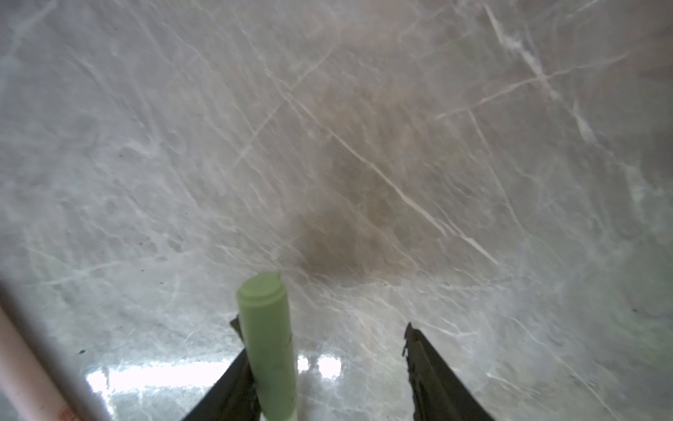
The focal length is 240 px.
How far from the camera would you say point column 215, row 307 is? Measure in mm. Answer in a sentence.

Looking through the camera, point column 215, row 307 is about 117 millimetres away.

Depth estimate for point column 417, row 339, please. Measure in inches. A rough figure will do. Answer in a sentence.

From the lens, point column 417, row 339 is about 3 inches away.

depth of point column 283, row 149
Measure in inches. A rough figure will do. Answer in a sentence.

Point column 283, row 149 has a depth from the camera of 5 inches.

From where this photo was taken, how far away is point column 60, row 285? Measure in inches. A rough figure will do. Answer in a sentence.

Point column 60, row 285 sits 4 inches from the camera.

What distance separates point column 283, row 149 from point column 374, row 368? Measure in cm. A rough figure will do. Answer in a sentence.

The actual distance between point column 283, row 149 and point column 374, row 368 is close to 12 centimetres.

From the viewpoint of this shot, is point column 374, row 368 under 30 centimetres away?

Yes.

